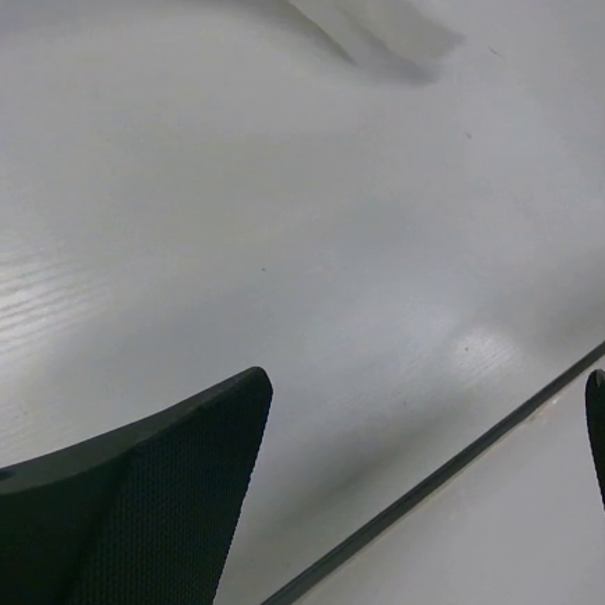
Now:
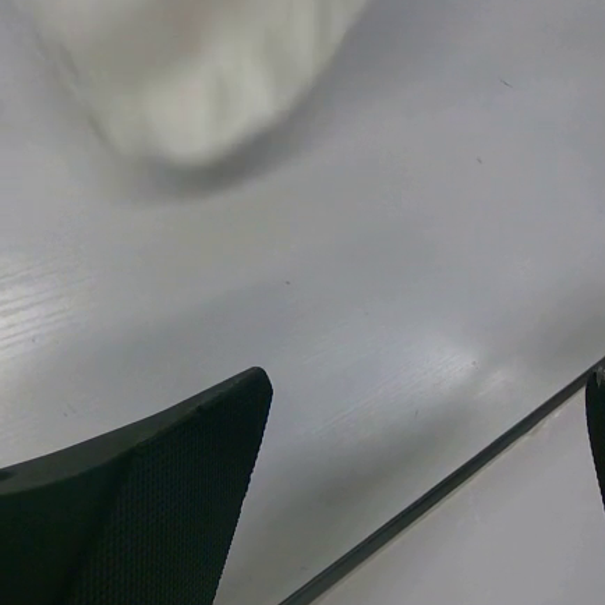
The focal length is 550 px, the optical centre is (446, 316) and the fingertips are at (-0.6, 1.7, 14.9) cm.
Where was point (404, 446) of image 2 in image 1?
[394, 437]
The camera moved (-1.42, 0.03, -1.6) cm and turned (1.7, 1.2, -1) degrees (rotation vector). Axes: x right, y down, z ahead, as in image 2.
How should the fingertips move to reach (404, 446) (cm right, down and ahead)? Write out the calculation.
In image 1: (394, 437)
Lens distortion: small
Without the rotation = (394, 437) rotated by (-1.7, -1.2, 1) degrees = (380, 453)
Disparity in x = 380 − 404 = -24 px
Pixels from centre = 380 − 446 = -66 px
Depth = (focal length × move right − pixels from centre × move ahead) / disparity = (550 × (-1.42) − (-66) × (-1.6)) / (-24) = (-781 − 105.6) / (-24) = -886.6 / (-24) = 36.9 cm
Right of the camera = (x − centre x) × depth / focal length = (404 − 446) × 36.9 / 550 = -2.8 cm
Down from the camera = (y − centre y) × depth / focal length = (446 − 316) × 36.9 / 550 = 8.7 cm
From the fingertips = (right, down, depth) − fingertips = (-2.8, 8.7, 36.9) − (-0.6, 1.7, 14.9) = (-2.2, 7.0, 22.0) cm
Between the fingers? no
